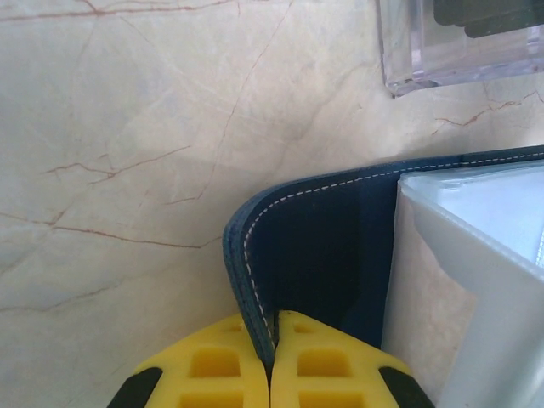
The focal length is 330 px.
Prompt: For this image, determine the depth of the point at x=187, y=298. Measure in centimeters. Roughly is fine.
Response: 8cm from the camera.

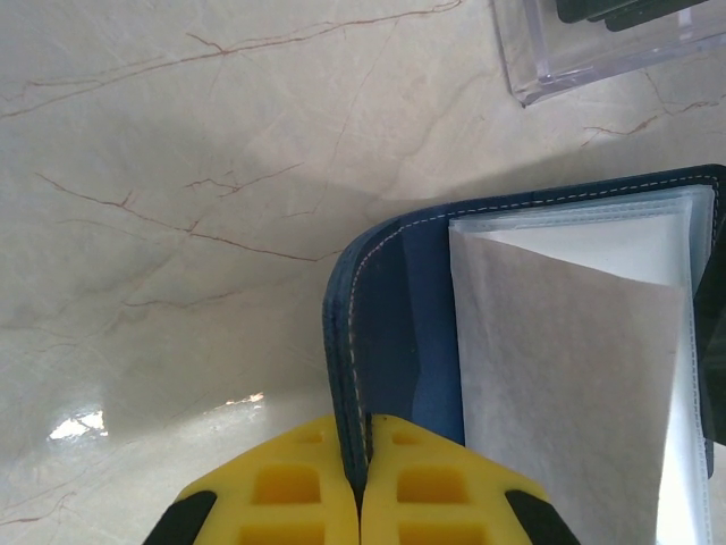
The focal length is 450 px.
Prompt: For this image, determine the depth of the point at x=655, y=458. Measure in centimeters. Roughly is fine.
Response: 8cm from the camera.

